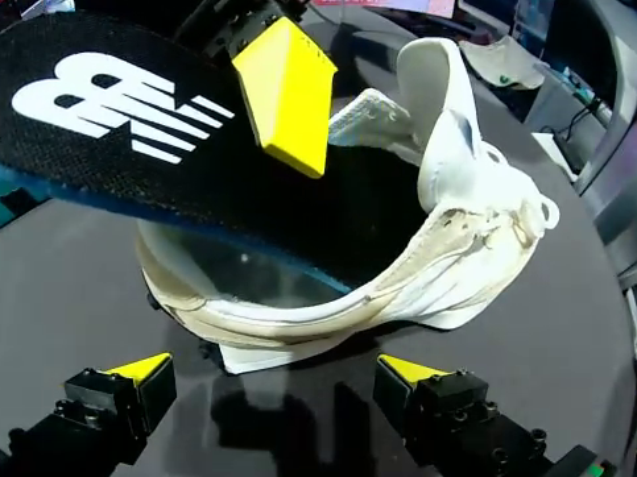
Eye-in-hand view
The picture puts pixel (89, 229) at a depth of 217 mm.
In camera coordinates, pixel (170, 373) has a depth of 89 mm.
The estimated depth of pixel (226, 257) from the camera is 102 mm.
The Euclidean distance from pixel (226, 257) to pixel (77, 277) measures 212 mm.
The estimated depth of pixel (426, 331) from the camera is 180 mm.
